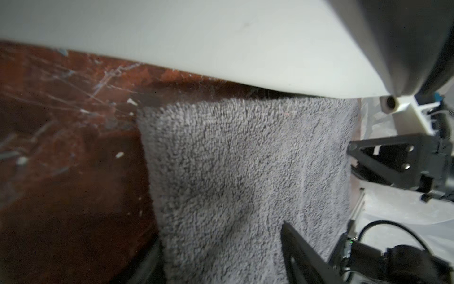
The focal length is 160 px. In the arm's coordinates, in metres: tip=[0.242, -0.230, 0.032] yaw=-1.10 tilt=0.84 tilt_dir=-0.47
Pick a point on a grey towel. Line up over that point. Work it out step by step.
Grey towel: pixel (215, 147)
Going straight down, the gripper lands at: (219, 230)
Error right in the image ≈ -0.005 m
Error up in the image ≈ 0.047 m
Image right, in the arm's axes = (cos(yaw), sin(yaw)) = (cos(-1.10), sin(-1.10)) = (0.454, -0.891)
Image up, in the arm's axes = (-sin(yaw), cos(yaw)) = (0.891, 0.454)
Move = error right × image right + error up × image up = -0.005 × (0.454, -0.891) + 0.047 × (0.891, 0.454) = (0.040, 0.026) m
New position = tip + move = (0.242, -0.230) + (0.040, 0.026) = (0.282, -0.204) m
Length of the move = √(0.040² + 0.026²) = 0.048 m
Lined up before the move (within 0.02 m)? 0.048 ≥ 0.02, so no
